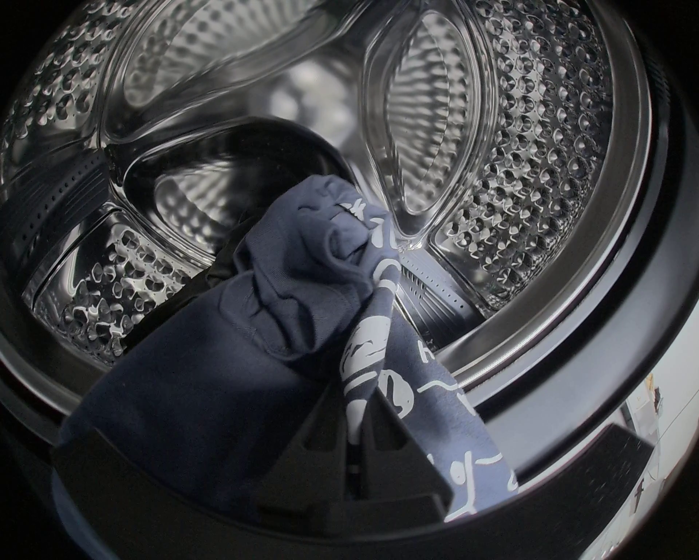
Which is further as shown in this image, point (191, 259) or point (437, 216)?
point (437, 216)

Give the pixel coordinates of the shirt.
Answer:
[306,284]

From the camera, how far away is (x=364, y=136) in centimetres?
16.7

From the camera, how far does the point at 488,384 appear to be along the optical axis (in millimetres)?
86

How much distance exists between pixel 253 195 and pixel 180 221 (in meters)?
0.103

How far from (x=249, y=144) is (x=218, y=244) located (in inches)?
5.41

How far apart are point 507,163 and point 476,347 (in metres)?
0.237

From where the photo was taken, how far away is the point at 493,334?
11.2 cm

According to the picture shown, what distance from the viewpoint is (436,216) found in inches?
11.28

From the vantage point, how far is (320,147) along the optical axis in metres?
0.161

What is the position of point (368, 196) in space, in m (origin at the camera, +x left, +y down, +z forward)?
(-0.023, -0.098, 0.212)

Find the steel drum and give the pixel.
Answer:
(523, 146)

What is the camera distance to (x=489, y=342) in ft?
0.360

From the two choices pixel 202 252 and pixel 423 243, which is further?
pixel 423 243

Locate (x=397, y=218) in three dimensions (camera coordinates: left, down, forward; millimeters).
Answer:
(-70, -87, 260)

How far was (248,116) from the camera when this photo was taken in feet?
0.396

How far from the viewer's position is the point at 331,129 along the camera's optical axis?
0.492 ft

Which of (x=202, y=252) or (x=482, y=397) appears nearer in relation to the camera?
(x=482, y=397)

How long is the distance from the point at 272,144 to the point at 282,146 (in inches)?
0.39
